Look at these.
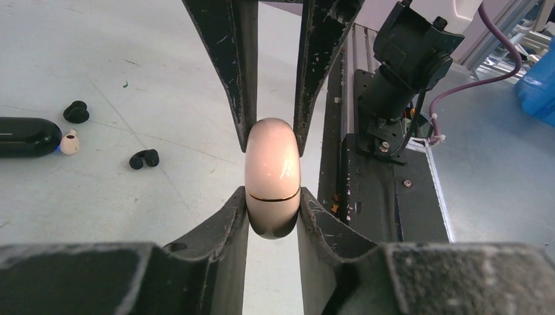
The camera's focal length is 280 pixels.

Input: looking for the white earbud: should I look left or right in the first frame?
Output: Left.
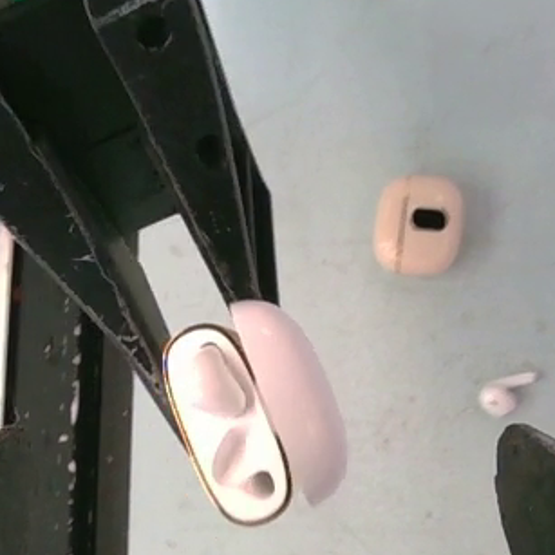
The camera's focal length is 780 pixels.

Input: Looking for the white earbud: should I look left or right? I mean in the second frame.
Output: Right.
